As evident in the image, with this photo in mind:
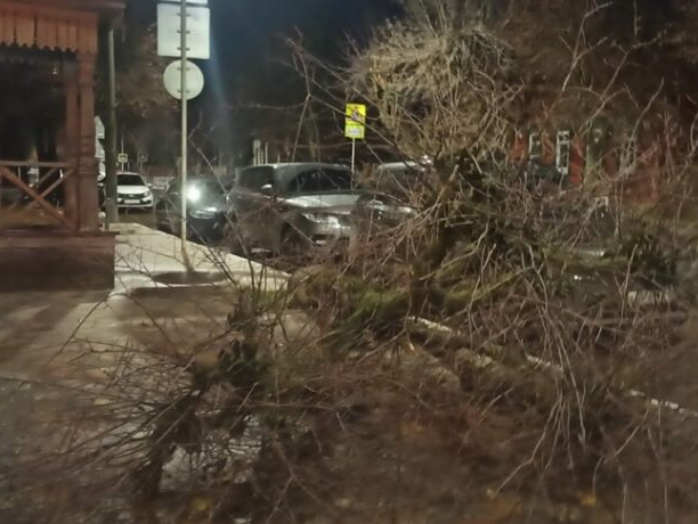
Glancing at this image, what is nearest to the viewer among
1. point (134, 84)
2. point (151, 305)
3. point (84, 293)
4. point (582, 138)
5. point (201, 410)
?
point (201, 410)

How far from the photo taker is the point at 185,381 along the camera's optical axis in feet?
14.8

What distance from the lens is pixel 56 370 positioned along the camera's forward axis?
23.0ft

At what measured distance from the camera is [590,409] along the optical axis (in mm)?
4444

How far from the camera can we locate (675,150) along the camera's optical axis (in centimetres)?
531

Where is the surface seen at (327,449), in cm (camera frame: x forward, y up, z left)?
(464, -85, 9)

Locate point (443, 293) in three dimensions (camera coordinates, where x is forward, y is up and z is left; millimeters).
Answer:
(5034, -156, -472)

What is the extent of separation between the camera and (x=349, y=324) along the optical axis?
15.9 feet

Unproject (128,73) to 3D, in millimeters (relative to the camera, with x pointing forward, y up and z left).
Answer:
(30832, 5765, 6723)

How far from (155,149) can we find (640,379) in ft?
143

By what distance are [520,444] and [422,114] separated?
191 cm

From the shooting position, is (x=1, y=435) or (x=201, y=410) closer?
(x=201, y=410)

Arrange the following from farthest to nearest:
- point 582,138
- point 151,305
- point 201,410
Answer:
point 151,305 > point 582,138 > point 201,410

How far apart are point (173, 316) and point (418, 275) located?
4.22 feet

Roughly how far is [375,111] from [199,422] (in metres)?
2.47

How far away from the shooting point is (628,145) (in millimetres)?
5243

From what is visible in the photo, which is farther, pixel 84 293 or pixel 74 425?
pixel 84 293

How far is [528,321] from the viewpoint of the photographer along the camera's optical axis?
4615 millimetres

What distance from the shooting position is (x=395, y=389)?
191 inches

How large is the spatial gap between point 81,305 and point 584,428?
24.0 feet

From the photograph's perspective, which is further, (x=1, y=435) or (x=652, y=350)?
(x=1, y=435)

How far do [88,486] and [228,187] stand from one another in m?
2.82

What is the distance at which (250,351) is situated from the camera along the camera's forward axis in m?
4.43
